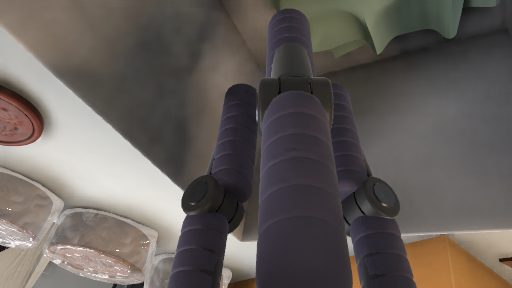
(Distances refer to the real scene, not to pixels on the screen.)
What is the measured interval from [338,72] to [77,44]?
0.151 m

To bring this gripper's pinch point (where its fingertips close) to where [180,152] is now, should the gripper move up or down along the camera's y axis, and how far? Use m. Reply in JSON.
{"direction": "down", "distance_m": 0.021}

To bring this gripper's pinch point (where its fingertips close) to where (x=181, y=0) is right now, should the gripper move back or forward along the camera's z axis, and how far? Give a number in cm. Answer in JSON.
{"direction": "forward", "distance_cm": 3.5}

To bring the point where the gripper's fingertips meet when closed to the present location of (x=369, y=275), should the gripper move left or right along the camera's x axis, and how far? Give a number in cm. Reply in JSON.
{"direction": "right", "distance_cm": 1.8}

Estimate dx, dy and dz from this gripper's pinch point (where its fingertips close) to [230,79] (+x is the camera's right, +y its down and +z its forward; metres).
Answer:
(-0.025, -0.017, 0.063)

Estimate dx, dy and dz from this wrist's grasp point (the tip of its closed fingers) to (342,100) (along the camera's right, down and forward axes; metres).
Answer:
(0.020, 0.002, 0.003)

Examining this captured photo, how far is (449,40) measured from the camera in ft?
0.636

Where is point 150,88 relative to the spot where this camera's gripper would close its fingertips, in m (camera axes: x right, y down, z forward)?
(-0.051, -0.004, 0.007)

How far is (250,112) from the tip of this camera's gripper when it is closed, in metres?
0.014

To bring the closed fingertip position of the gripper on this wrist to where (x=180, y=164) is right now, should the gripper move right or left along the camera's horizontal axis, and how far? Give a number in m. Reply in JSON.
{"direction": "left", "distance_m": 0.041}

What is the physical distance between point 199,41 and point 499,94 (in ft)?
0.450

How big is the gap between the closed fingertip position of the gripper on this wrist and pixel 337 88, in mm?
20

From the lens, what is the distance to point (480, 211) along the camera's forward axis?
13.6 cm

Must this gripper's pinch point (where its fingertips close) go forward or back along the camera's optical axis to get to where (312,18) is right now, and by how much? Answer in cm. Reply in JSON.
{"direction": "forward", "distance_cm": 5.1}

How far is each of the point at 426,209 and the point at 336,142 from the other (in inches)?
2.22

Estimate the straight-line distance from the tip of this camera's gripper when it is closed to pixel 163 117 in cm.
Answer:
4.8

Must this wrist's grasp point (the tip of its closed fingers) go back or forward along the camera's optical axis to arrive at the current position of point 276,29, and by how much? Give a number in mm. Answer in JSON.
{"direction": "back", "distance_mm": 18}

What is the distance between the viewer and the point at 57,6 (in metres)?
0.107

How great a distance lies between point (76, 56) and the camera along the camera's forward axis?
4.33 inches

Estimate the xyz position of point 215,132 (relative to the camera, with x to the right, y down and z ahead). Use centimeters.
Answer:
(-1.9, -0.5, 17.2)
